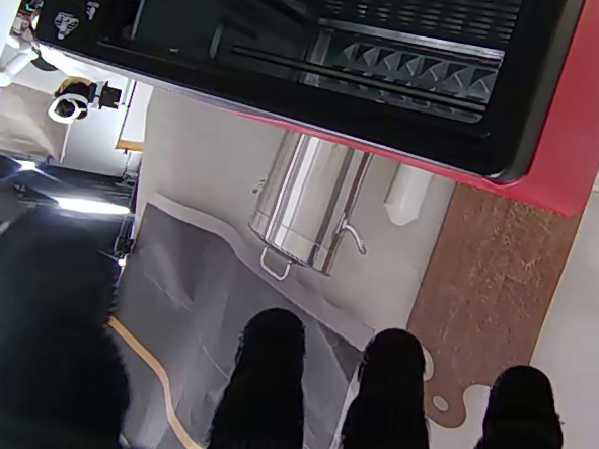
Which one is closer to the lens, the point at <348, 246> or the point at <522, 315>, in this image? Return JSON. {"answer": "point at <522, 315>"}
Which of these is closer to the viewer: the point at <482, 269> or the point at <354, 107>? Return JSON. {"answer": "point at <354, 107>"}
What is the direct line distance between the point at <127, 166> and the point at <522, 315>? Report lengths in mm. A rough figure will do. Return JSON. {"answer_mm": 4365}
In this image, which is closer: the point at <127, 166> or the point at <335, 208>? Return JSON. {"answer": "point at <335, 208>"}
